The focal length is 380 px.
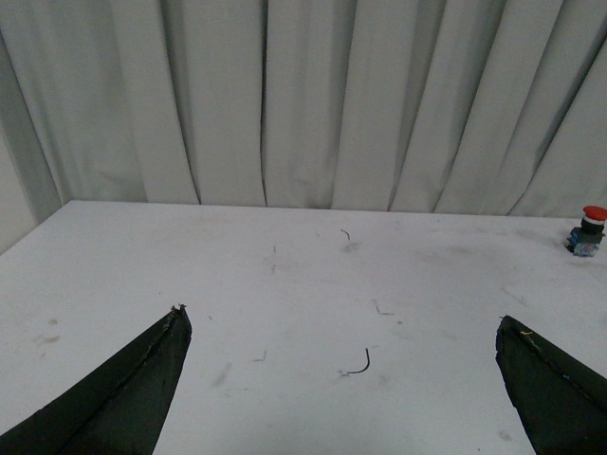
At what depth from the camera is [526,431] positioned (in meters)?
0.088

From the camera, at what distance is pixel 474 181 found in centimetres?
64.6

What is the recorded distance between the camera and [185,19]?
509 millimetres

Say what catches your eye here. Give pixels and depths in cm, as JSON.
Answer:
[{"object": "white table", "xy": [285, 284], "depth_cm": 51.0}]

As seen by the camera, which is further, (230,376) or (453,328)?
(453,328)

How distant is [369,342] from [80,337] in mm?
324

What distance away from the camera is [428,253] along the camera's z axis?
0.589 meters

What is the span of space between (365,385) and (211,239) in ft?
1.100

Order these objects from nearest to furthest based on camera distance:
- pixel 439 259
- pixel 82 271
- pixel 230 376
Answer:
pixel 230 376 → pixel 82 271 → pixel 439 259

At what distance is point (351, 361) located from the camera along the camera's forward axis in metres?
0.404

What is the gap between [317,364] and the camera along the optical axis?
39.8 cm

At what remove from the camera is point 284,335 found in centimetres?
43.2

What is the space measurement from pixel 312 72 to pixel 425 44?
6.39 inches

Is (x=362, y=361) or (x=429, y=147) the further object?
(x=429, y=147)

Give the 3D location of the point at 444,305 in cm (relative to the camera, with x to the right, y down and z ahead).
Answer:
(18.1, 9.4, 48.7)

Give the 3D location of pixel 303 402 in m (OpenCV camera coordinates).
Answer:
(-0.001, 0.162, 0.359)

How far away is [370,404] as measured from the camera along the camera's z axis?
36.0cm

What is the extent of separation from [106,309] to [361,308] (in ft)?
1.030
